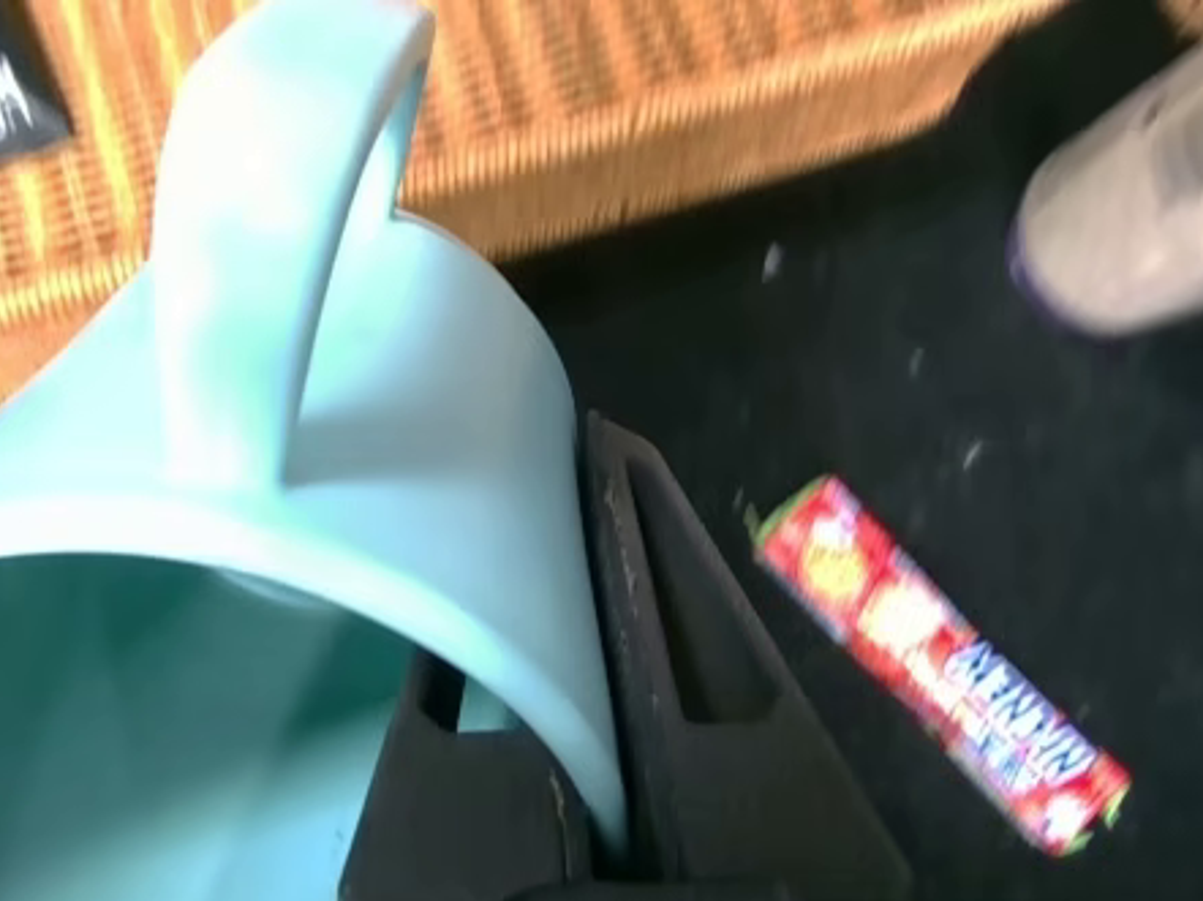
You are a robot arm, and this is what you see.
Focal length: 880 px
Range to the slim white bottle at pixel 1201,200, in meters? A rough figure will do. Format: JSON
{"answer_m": 0.22}

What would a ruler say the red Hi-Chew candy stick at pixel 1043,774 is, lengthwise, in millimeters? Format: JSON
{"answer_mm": 127}

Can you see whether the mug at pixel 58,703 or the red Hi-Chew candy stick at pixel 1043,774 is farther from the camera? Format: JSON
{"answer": "red Hi-Chew candy stick"}

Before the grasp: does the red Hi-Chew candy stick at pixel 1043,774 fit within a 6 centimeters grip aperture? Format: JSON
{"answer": true}

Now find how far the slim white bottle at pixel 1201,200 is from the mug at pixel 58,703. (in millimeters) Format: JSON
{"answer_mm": 280}

